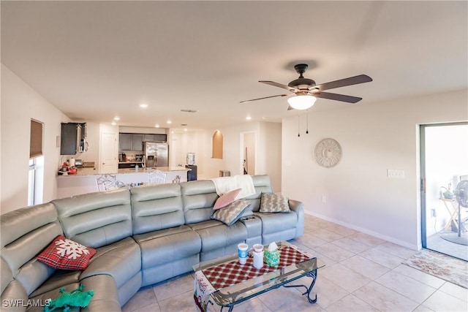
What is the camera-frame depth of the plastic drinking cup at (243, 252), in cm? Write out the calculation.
Opposite edges: (242, 242), (244, 264)
Actual size parallel to the image plane ~ 21.7 cm
Size in the image = sqrt((244 - 242)**2 + (264 - 242)**2) = 22 px
Focal length ~ 220 px
Distance from the camera = focal length * actual size / size in the image = 220 * 21.7 / 22 = 217.0 cm
